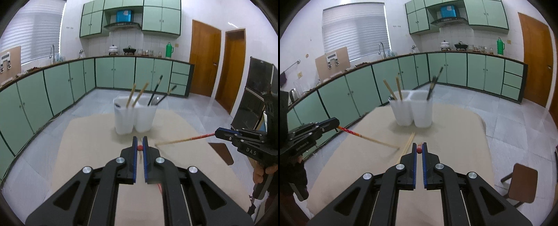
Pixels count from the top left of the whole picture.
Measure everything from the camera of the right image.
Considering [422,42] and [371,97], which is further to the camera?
[422,42]

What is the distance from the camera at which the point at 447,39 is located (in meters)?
2.110

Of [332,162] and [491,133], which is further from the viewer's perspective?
[491,133]

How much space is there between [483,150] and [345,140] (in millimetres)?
553

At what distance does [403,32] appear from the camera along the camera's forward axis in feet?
6.751

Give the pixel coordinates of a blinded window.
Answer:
[354, 28]

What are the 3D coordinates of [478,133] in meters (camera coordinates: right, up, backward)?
(0.214, -0.055, -0.342)

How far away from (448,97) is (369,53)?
5.907 ft

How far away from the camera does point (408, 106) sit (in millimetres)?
369

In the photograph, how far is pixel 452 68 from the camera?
2024 mm

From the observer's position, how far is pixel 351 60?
1514mm

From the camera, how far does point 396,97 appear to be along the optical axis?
0.402 metres

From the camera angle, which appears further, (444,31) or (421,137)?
(444,31)

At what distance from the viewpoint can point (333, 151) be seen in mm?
1011

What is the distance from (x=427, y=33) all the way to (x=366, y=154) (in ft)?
10.520

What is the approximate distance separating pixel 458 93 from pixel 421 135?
69.66 inches

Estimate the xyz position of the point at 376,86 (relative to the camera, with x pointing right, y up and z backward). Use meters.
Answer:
(-0.673, 0.504, -1.578)

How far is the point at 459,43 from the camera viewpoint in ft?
5.590
